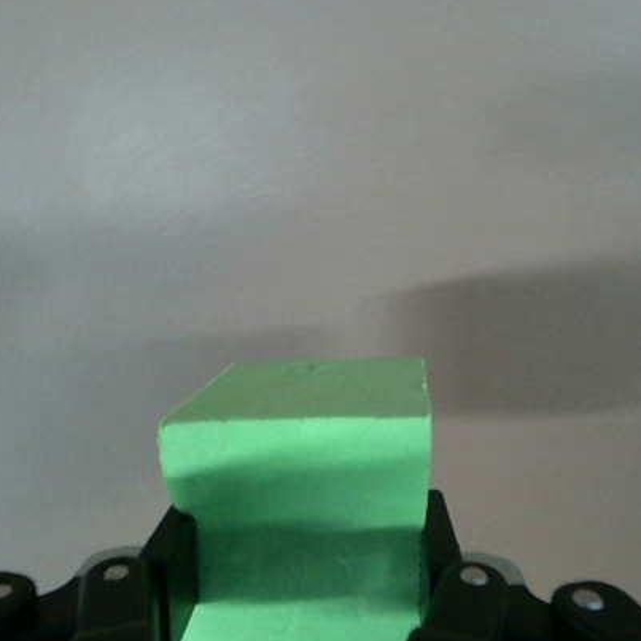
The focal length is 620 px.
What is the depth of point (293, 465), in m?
0.128
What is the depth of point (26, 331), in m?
0.311
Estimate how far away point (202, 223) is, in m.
0.280
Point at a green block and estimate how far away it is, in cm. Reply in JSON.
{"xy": [298, 462], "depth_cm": 12.7}
